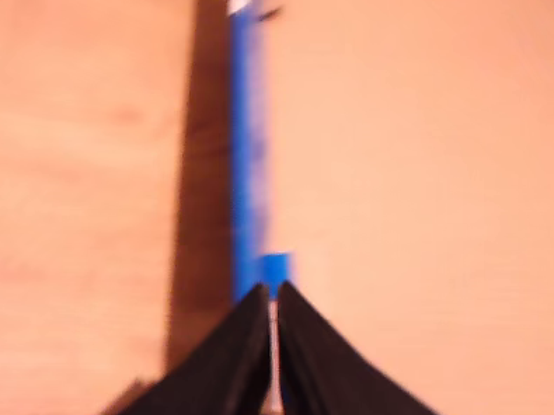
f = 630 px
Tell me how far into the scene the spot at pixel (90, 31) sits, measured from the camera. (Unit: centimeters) 34 centimeters
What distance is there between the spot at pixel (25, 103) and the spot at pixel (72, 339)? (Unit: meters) 0.12 meters
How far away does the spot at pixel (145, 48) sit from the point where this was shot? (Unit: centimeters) 35 centimeters
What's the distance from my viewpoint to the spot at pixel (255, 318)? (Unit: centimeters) 11 centimeters
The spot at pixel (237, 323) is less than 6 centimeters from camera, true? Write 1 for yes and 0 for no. 0
